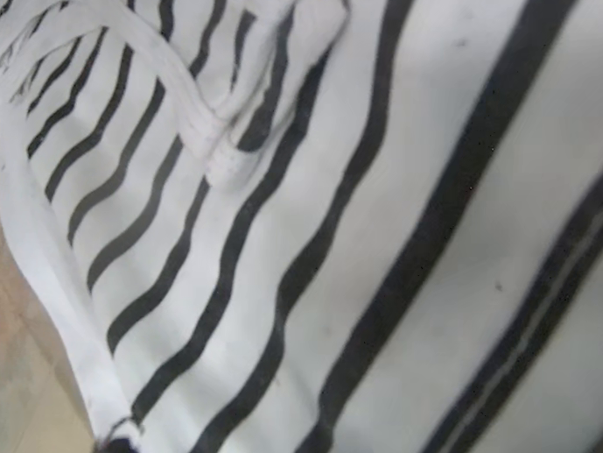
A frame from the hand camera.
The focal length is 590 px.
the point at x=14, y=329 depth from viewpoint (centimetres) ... 30.8
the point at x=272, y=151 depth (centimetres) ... 11.7
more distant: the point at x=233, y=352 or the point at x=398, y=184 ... point at x=233, y=352
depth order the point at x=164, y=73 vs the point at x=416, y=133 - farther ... point at x=164, y=73
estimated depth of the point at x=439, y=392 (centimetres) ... 9.4
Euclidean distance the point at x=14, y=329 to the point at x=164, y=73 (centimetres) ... 21.1
